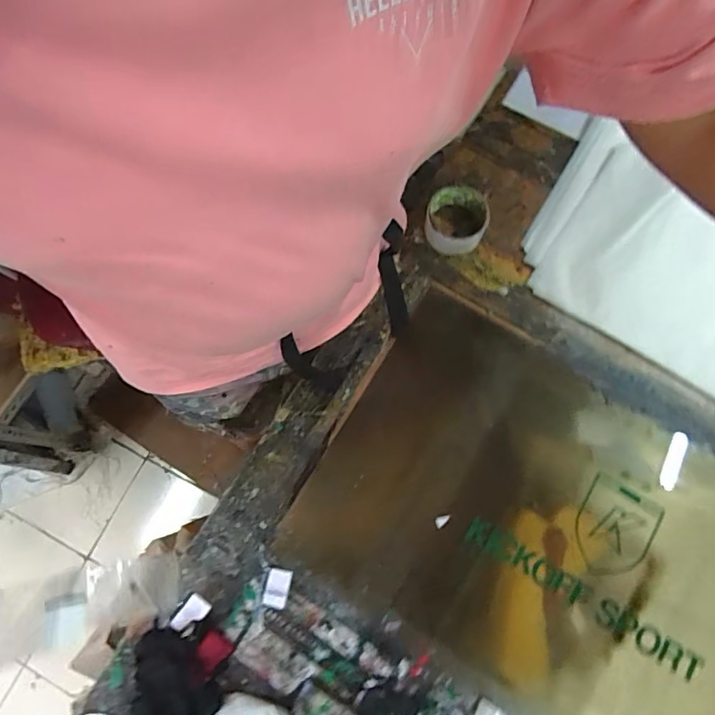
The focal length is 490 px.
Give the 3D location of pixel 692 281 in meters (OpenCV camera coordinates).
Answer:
(0.442, -0.100, 0.643)

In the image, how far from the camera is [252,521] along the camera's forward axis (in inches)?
24.05

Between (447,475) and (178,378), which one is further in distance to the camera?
(447,475)

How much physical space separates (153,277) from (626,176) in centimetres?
65.7

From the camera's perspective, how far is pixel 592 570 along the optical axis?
1.958 feet

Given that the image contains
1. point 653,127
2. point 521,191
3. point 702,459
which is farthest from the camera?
point 521,191

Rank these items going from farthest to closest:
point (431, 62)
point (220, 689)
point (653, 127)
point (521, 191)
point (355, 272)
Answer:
1. point (521, 191)
2. point (220, 689)
3. point (355, 272)
4. point (653, 127)
5. point (431, 62)

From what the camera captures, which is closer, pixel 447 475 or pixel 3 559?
pixel 447 475

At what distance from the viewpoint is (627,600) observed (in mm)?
587

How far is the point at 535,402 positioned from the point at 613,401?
1.325 feet

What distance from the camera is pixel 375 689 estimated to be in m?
0.563

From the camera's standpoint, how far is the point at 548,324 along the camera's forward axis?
0.671 metres

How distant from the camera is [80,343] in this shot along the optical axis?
851 mm

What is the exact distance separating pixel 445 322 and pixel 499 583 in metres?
0.629

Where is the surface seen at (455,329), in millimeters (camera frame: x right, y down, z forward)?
(254, -71, 1260)

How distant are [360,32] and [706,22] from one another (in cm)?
16.5

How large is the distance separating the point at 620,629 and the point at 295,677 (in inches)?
15.26

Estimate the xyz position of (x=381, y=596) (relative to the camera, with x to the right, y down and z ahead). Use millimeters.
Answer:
(29, 290, 592)

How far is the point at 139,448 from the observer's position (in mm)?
1477

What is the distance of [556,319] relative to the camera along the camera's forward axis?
668mm

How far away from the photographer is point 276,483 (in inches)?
24.55

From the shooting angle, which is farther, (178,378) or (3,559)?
(3,559)

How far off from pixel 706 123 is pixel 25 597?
1.696 feet
